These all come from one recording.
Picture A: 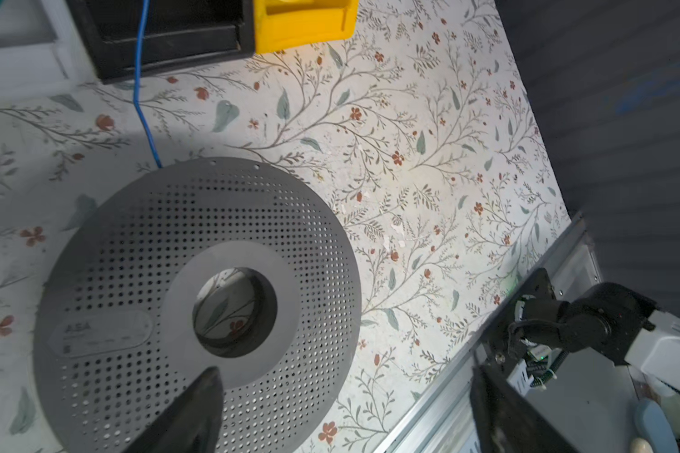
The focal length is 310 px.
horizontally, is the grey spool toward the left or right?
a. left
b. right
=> a. left
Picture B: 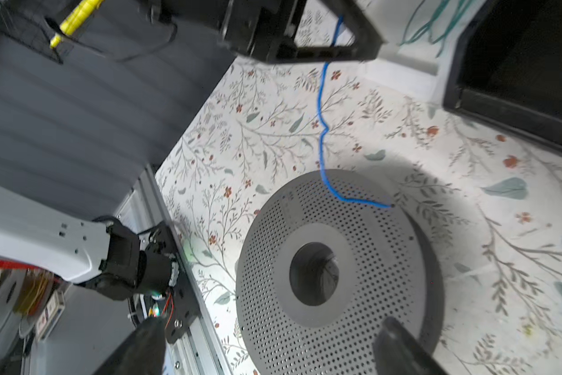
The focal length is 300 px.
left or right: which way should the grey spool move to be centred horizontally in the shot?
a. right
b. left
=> b. left
